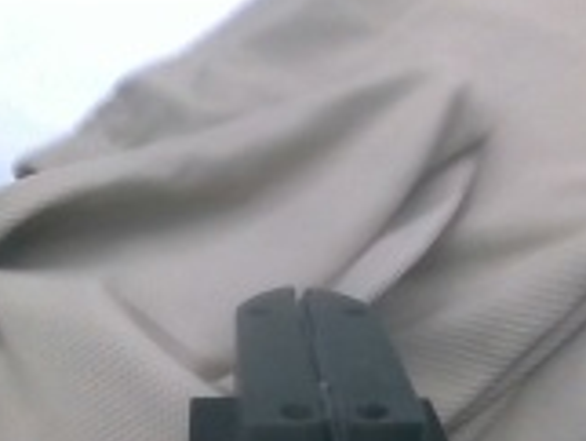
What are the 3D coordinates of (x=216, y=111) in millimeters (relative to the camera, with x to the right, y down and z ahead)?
(-23, -32, 241)

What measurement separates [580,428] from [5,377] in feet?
0.40

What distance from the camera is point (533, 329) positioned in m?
0.18

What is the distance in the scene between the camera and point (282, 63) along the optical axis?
25.7cm

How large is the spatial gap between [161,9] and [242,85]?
6.9 centimetres

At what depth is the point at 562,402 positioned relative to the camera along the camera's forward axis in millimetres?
179

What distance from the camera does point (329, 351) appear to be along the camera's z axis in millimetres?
91

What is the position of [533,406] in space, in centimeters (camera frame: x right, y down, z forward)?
(5.4, 4.2, 17.9)

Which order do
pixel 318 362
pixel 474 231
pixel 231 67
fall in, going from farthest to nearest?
pixel 231 67
pixel 474 231
pixel 318 362

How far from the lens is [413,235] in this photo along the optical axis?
19.5 centimetres

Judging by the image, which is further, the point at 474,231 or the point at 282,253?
the point at 474,231

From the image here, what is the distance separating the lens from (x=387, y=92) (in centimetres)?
20.0

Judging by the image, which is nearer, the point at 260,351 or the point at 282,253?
the point at 260,351

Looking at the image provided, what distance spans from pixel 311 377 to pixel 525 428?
0.11 meters

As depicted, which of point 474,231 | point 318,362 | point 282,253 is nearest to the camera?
point 318,362

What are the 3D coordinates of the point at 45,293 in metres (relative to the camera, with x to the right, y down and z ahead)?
(-0.049, 0.014, 0.152)

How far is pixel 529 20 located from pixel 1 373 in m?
0.20

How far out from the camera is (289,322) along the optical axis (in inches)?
3.89

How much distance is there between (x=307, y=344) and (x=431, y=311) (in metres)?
0.10

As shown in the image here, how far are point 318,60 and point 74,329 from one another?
0.14 meters

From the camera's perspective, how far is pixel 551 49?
10.27 inches

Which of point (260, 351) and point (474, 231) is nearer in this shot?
point (260, 351)

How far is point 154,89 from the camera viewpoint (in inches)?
9.85
